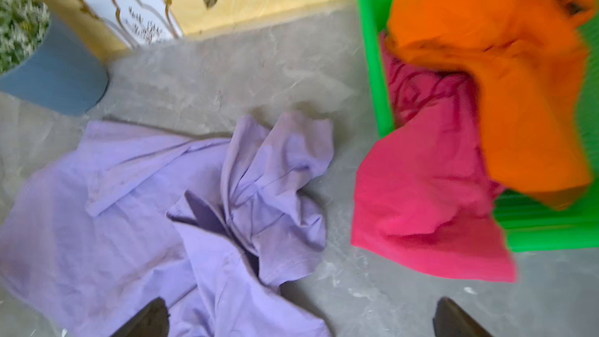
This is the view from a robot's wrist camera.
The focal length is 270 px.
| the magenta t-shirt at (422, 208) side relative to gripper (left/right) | right |
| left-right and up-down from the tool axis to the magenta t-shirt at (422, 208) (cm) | right 11.4 / down 5.4 |
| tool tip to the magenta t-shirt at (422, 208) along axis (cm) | 13.2 |
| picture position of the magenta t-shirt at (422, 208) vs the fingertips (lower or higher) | higher |
